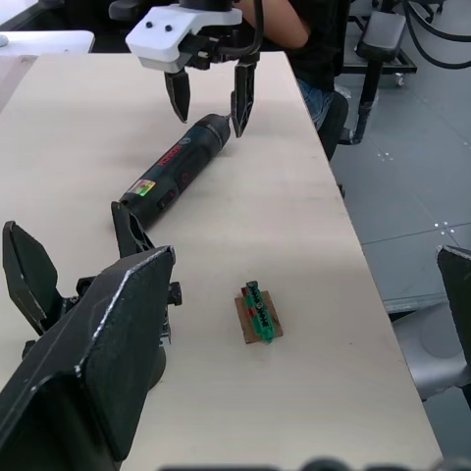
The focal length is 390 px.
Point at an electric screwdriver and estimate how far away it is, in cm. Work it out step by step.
Pixel: (160, 186)
Endpoints: (165, 152), (192, 179)
Apparent size = √((192 - 165)² + (179 - 152)²) = 38 px
Real size ≈ 3.7 cm
Distance from the camera = focal length · real size / apparent size = 390 · 3.7 / 38 = 38.0 cm
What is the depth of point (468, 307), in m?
0.086
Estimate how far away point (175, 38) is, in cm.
29.1
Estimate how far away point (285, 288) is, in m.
0.311
